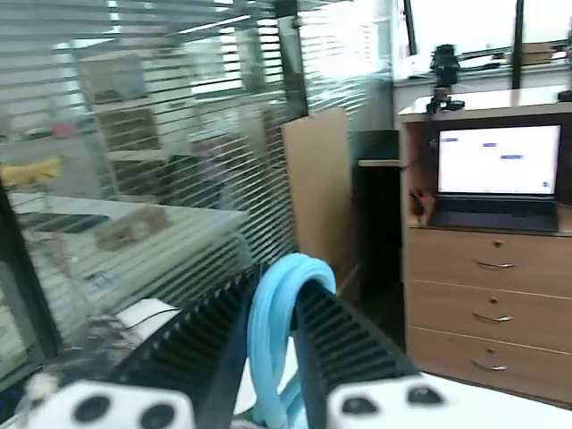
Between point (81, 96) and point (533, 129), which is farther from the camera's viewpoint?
point (533, 129)

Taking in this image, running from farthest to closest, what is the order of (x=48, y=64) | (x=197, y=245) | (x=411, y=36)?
(x=411, y=36) > (x=197, y=245) > (x=48, y=64)

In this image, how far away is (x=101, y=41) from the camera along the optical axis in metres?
0.70

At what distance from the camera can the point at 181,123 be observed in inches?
34.50

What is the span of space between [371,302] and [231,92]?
1180 millimetres

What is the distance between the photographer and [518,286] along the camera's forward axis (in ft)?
3.65

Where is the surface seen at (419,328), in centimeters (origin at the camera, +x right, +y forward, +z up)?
(44.0, 129.9, -38.1)

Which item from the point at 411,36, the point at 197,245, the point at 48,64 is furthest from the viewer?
the point at 411,36

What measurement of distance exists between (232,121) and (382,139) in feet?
3.21

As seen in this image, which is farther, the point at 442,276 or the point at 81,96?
the point at 442,276

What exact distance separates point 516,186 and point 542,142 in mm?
140

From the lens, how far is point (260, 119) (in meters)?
1.10

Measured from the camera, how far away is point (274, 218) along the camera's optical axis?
1209mm

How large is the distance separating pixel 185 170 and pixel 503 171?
904 mm

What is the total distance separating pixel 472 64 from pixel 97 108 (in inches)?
70.29

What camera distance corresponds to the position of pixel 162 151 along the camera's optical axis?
2.757 feet

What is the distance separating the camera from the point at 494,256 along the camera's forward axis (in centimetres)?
111.4

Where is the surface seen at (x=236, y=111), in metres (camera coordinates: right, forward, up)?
(-0.116, 1.021, 0.249)

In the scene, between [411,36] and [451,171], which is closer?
[451,171]

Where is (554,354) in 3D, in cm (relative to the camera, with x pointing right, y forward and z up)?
(76.4, 113.0, -40.6)

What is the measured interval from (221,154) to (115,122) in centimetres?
28.3

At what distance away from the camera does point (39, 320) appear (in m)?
0.68

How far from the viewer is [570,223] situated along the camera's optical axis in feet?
3.44
